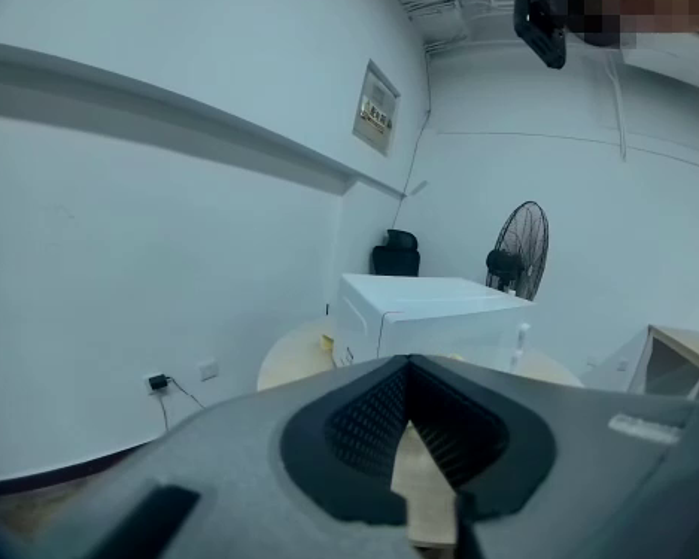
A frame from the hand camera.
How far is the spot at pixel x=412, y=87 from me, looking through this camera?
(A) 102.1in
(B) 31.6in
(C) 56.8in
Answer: (C) 56.8in
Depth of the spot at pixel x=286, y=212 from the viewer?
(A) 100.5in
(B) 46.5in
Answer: (B) 46.5in
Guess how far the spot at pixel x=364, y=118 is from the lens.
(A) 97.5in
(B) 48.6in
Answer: (B) 48.6in
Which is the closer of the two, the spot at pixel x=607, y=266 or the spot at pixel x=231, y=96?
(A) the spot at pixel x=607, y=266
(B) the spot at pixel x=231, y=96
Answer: (B) the spot at pixel x=231, y=96
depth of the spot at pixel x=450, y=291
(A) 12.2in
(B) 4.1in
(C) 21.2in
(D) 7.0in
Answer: (C) 21.2in
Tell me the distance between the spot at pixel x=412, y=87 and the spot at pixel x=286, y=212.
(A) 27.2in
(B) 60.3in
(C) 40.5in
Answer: (B) 60.3in
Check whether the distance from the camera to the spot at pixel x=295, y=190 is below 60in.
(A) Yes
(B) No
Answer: (A) Yes
